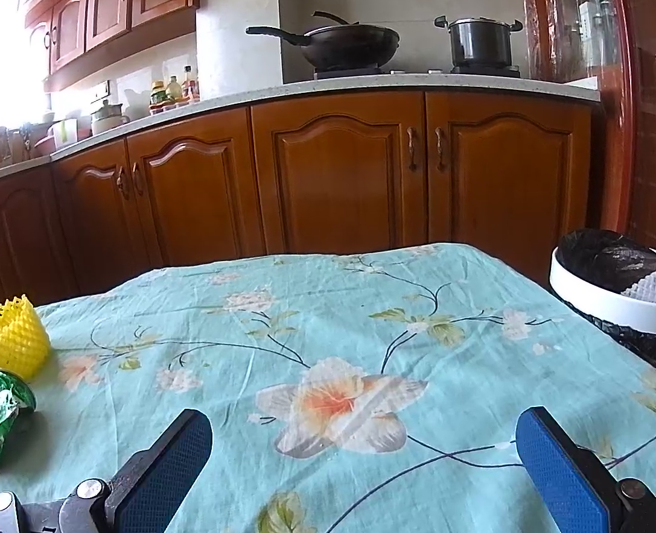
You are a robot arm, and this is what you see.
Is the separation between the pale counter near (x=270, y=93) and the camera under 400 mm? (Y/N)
N
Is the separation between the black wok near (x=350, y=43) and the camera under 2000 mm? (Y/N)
Y
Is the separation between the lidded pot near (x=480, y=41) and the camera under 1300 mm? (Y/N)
Y
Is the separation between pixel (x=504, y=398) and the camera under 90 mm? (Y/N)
N
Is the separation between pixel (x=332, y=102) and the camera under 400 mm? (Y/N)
N
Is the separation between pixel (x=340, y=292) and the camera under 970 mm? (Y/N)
Y
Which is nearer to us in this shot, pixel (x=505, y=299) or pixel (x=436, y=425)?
pixel (x=436, y=425)
